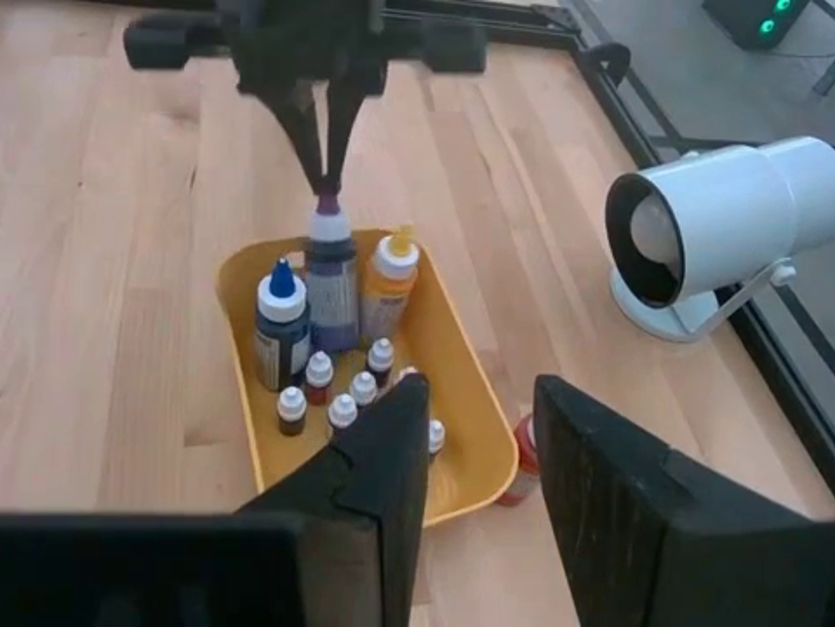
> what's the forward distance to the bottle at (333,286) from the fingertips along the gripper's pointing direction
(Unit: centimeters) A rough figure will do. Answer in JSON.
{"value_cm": 25}
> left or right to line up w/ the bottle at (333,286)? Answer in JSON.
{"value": "left"}
